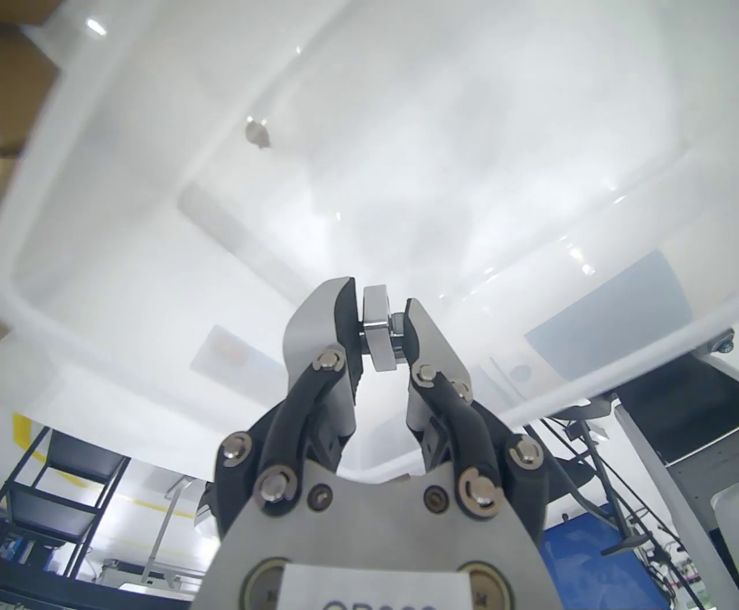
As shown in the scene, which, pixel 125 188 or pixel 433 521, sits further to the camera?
pixel 125 188

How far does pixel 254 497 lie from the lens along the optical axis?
0.062m

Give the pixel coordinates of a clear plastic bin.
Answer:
(461,173)

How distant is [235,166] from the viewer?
147 millimetres

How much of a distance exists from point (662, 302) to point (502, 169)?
0.181 m

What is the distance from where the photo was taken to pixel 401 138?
14.3 cm

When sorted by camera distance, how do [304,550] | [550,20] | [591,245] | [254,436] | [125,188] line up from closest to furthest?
[304,550] < [254,436] < [550,20] < [125,188] < [591,245]

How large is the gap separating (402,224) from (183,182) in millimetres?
128

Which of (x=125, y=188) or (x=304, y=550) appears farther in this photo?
(x=125, y=188)

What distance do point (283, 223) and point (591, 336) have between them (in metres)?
0.258

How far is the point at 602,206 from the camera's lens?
16.7cm

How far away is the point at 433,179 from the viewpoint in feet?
0.512

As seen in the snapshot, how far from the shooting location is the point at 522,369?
0.249 meters

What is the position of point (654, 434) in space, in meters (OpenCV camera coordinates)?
(0.583, 0.256, 0.499)

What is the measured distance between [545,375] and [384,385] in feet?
0.487

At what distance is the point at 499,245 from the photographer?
0.181 metres

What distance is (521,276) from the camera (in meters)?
0.195

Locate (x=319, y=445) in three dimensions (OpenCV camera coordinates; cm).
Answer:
(-1.3, 4.3, 8.5)
